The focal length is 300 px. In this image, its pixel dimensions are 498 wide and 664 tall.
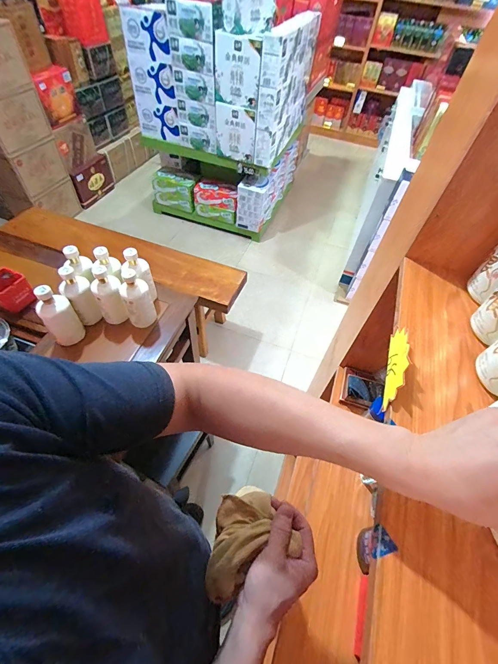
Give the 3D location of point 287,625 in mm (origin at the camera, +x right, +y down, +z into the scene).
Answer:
(64, 489, 506)

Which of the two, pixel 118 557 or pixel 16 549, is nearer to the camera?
pixel 16 549

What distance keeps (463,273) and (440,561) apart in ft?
1.358

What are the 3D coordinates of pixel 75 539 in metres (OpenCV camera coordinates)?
(-0.120, 0.143, 0.210)

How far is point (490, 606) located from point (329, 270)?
7.719 ft

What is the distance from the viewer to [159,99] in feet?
7.050

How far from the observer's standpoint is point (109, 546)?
236 mm

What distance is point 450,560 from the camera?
270 mm

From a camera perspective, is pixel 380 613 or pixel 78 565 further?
pixel 380 613

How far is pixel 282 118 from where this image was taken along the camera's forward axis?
2075mm

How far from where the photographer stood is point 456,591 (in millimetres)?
257

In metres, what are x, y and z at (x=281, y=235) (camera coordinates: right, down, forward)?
(0.298, -0.875, 2.755)

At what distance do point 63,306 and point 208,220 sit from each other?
2076 millimetres

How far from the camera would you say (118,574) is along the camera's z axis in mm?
238

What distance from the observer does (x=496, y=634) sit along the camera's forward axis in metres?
0.243

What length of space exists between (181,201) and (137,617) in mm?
2793

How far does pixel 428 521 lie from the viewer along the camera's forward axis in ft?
0.943

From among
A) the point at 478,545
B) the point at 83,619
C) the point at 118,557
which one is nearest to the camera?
the point at 83,619

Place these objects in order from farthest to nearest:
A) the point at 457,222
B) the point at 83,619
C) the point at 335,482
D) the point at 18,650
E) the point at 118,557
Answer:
the point at 335,482 → the point at 457,222 → the point at 118,557 → the point at 83,619 → the point at 18,650

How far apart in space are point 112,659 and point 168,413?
17.1 cm

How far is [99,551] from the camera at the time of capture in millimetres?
225

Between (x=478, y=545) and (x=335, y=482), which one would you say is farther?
(x=335, y=482)

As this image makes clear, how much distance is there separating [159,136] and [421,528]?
2.780 m
